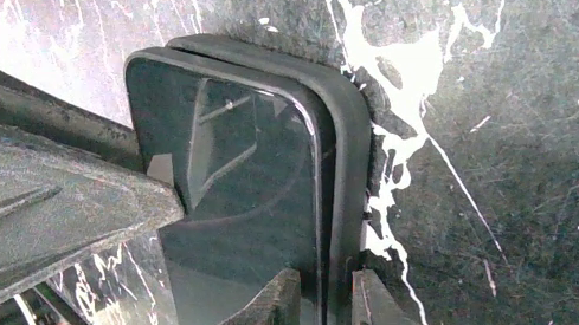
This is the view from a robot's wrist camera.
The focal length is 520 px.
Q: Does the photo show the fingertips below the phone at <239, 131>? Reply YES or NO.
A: YES.
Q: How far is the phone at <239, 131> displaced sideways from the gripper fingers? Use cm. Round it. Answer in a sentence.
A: The lateral shift required before the jaws line up with the phone at <239, 131> is 2 cm left.
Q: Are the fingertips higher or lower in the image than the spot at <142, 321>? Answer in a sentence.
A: The fingertips are higher in the image.
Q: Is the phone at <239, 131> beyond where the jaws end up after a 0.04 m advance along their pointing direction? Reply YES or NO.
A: NO
